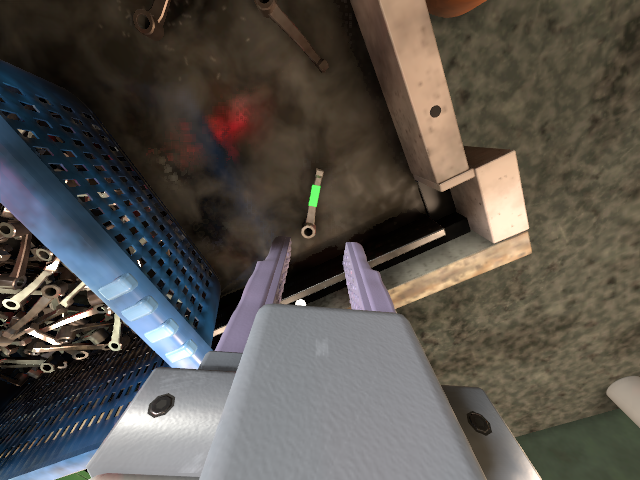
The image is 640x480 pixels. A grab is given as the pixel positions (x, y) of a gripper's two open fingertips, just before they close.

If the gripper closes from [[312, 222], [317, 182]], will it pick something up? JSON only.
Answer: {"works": false, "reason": "too_narrow"}

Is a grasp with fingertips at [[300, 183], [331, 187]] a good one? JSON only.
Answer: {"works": false, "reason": "slips"}

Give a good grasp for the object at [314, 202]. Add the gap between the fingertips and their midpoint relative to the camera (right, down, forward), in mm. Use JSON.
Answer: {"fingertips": [[309, 240], [319, 160]], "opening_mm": 89, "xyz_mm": [-6, -40, 262]}

